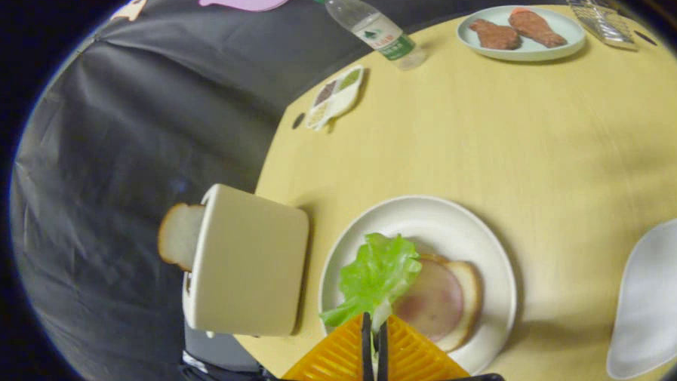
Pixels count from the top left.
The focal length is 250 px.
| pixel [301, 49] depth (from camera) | 0.643 meters |
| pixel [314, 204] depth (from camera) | 0.407 meters |
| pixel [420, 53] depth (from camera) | 0.348 meters |
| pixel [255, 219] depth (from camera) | 0.324 meters |
